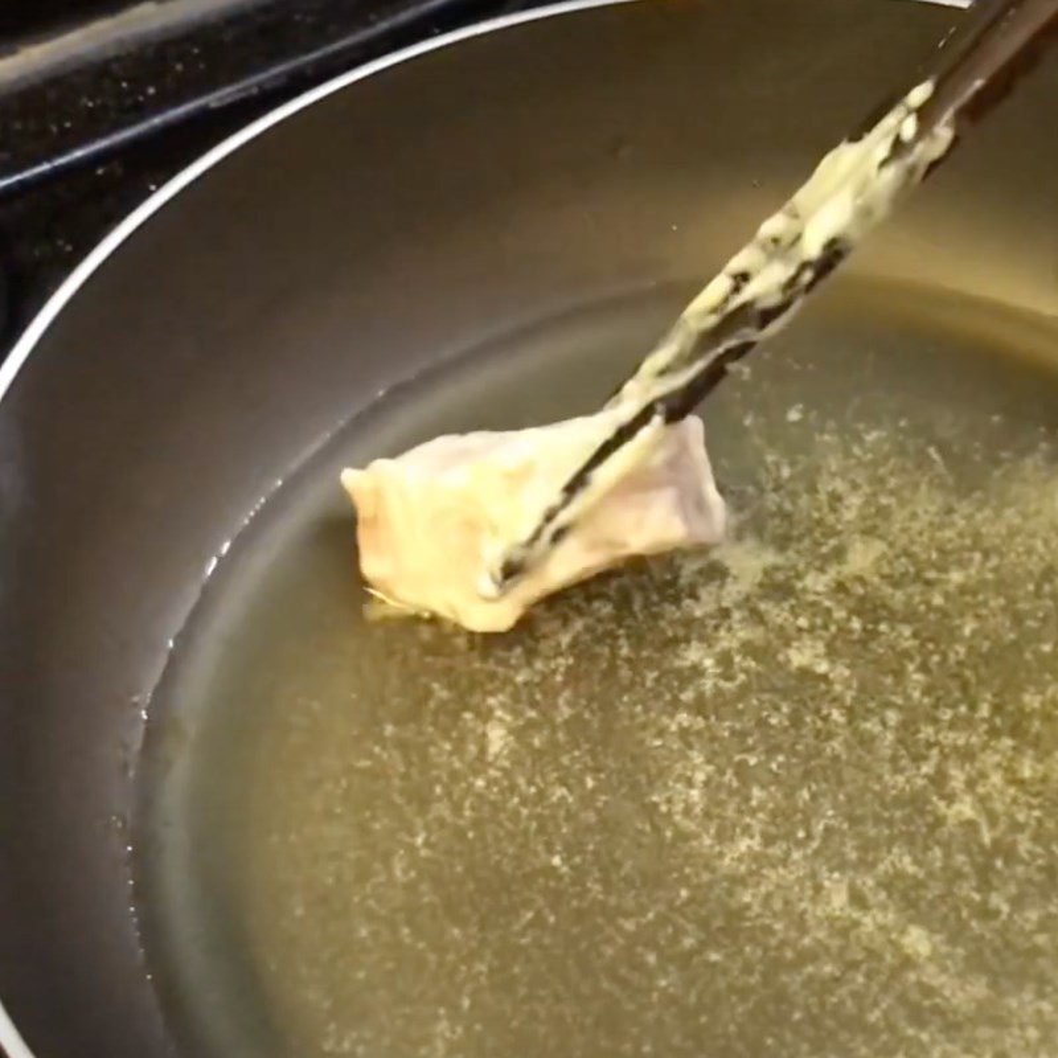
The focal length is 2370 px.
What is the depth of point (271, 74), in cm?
49.8
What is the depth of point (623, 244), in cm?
52.6
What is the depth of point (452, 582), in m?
0.46
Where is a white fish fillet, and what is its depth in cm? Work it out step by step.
Location: (505, 499)
Opposite edges: (357, 541), (714, 483)
Size in the image = sqrt((714 - 357)**2 + (541 - 483)**2) = 362 px
Real size ~ 7.0 cm
Depth = focal length * real size / size in the image = 2370 * 7.0 / 362 = 45.8 cm
